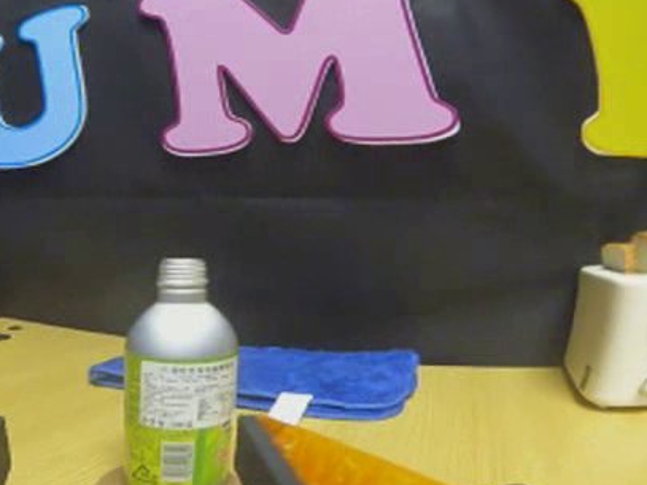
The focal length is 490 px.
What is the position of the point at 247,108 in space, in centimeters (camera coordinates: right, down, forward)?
(-8.9, -19.7, 60.6)

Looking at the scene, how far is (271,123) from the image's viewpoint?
605 millimetres

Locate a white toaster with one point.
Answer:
[638, 336]

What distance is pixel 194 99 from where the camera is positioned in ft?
1.986

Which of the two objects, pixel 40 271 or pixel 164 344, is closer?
pixel 164 344

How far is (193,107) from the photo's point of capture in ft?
1.991

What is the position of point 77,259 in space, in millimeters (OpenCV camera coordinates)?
(-374, 30, 666)

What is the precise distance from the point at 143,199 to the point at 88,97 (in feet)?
0.646

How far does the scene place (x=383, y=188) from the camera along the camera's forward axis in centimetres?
61.9

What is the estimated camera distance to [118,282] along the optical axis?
66.8 cm

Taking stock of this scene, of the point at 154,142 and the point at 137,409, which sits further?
the point at 154,142

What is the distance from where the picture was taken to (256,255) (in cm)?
64.0

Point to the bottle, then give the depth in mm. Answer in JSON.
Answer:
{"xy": [180, 401], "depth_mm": 228}

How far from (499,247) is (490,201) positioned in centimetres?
6.8

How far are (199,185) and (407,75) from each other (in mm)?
337

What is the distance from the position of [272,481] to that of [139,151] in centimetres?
61.3

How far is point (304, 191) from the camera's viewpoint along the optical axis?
2.052 feet

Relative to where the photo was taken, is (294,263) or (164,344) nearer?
(164,344)

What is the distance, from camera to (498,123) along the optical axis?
0.590 m
